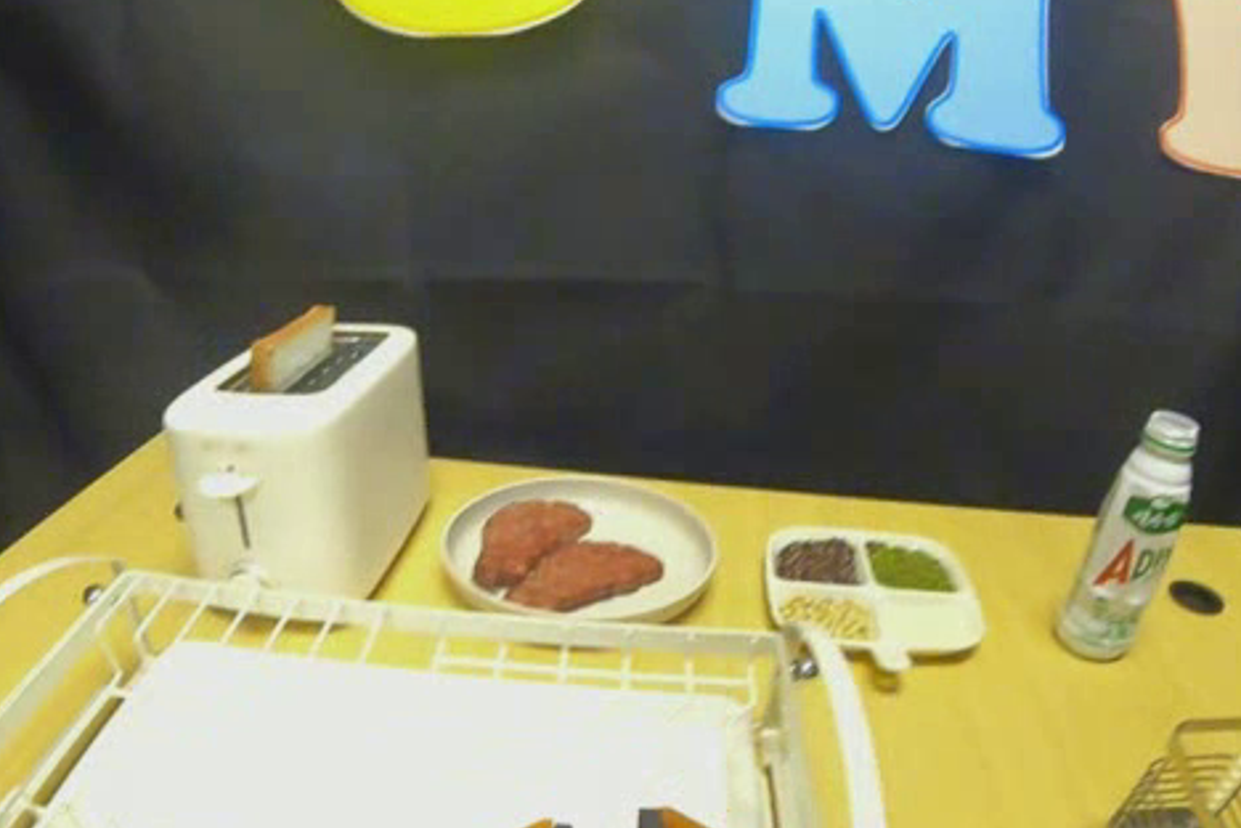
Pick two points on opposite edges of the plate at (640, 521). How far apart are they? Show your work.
Actual size ≈ 21.4 cm
Opposite edges: (441, 539), (714, 555)
Apparent size = √((714 - 441)² + (555 - 539)²) = 273 px
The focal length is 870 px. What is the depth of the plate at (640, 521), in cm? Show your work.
Depth = focal length × actual size / apparent size = 870 × 21.4 / 273 = 68.2 cm
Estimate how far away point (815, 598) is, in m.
0.626
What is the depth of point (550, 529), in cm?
67.5
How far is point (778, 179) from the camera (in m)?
0.809
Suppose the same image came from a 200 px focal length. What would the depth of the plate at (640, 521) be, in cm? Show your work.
Depth = focal length × actual size / apparent size = 200 × 21.4 / 273 = 15.7 cm
